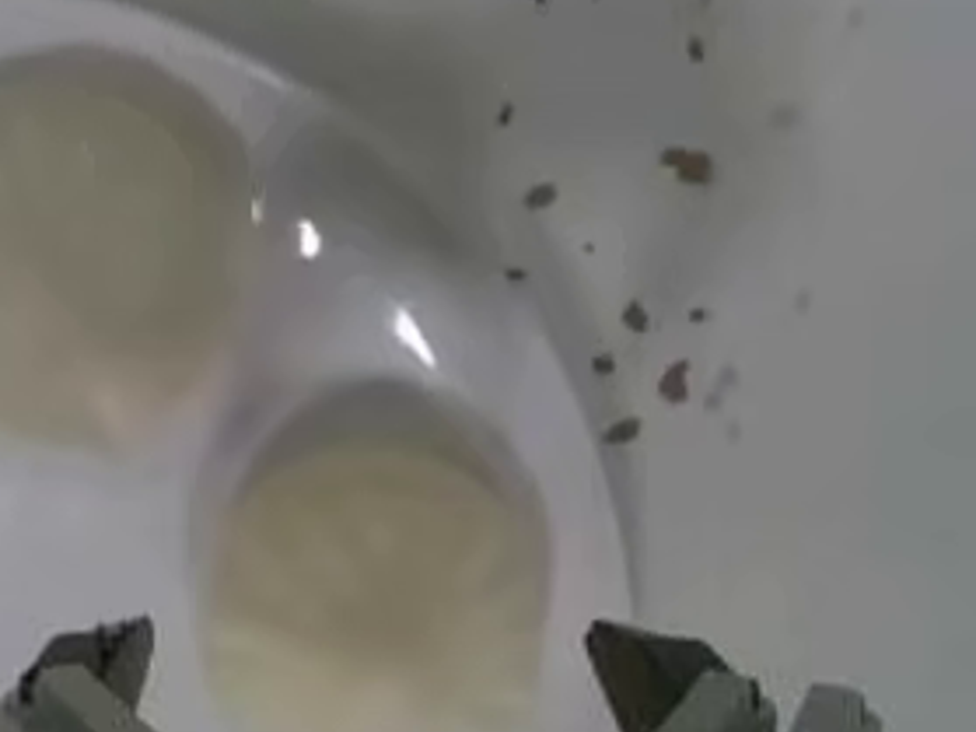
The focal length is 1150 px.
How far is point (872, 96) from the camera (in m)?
0.30
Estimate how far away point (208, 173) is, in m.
0.27
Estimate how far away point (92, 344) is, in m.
0.27
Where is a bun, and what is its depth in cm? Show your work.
Location: (372, 576)
Edges: (211, 593), (547, 593)
Apparent size = 547 - 211 = 336 px
Real size ≈ 8.4 cm
Depth = focal length · real size / apparent size = 1150 · 8.4 / 336 = 28.8 cm
